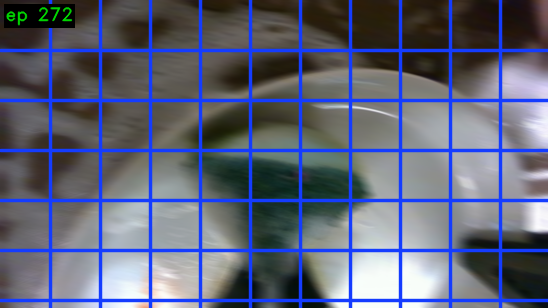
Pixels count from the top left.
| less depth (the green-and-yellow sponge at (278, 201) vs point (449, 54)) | The green-and-yellow sponge at (278, 201). |
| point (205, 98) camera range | 8.8 centimetres. |
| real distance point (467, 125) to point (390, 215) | 5.3 centimetres. |
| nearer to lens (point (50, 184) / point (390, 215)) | Point (50, 184). |
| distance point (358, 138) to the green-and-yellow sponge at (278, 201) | 4.5 centimetres. |
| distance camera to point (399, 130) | 11.0 centimetres. |
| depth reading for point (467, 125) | 12.2 centimetres. |
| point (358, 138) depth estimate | 10.5 centimetres. |
